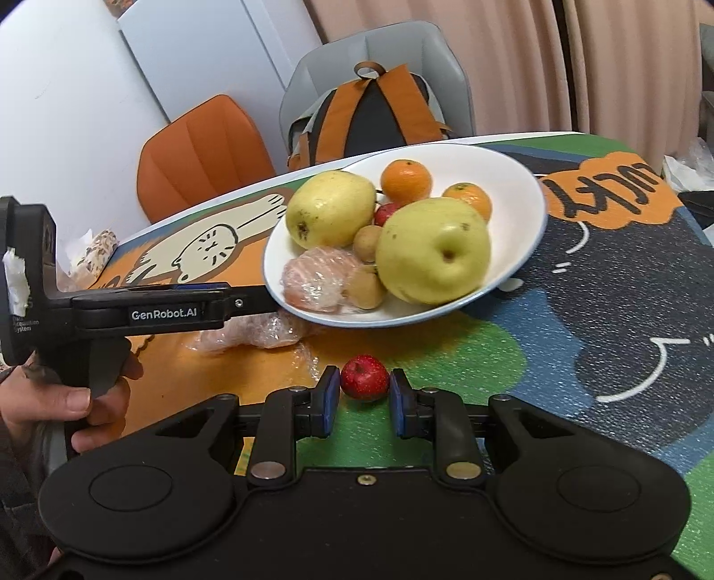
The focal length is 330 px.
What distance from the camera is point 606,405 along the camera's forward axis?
5.09 inches

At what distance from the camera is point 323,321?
0.174 meters

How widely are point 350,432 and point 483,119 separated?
1475 millimetres

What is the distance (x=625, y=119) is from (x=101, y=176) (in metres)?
2.104

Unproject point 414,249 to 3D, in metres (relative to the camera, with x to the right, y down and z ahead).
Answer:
(0.023, -0.022, 0.158)

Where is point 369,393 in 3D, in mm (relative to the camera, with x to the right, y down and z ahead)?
(1, 42, 139)

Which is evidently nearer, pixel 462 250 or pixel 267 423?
pixel 267 423

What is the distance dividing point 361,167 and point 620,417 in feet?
0.940

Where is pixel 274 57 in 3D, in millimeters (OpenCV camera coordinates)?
(-286, -732, 805)

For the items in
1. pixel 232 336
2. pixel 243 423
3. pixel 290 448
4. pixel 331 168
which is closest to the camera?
pixel 290 448

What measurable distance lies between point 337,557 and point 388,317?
0.544ft

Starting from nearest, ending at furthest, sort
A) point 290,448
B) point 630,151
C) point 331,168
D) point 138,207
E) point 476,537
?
point 476,537 → point 290,448 → point 630,151 → point 331,168 → point 138,207

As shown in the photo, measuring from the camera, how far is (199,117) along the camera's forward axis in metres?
0.891

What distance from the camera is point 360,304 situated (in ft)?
0.658

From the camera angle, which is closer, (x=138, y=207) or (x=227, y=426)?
(x=227, y=426)

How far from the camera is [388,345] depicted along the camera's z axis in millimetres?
203

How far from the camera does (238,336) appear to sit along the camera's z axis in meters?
0.231

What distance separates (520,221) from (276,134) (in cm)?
102.1

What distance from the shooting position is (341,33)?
3.513 ft

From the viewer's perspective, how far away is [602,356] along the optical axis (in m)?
0.147

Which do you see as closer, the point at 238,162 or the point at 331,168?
the point at 331,168

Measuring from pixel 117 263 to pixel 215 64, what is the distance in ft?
2.469

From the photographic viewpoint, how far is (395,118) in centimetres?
57.5
